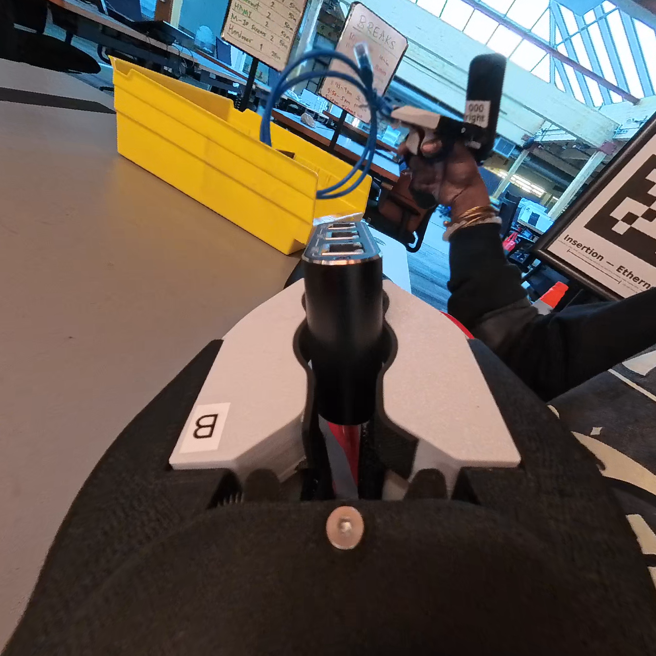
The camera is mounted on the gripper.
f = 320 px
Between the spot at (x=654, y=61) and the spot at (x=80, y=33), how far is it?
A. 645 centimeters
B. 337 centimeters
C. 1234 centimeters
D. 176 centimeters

A

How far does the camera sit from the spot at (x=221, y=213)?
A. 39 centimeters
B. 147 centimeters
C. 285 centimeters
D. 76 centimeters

A

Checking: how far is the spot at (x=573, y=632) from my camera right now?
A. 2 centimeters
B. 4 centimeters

B

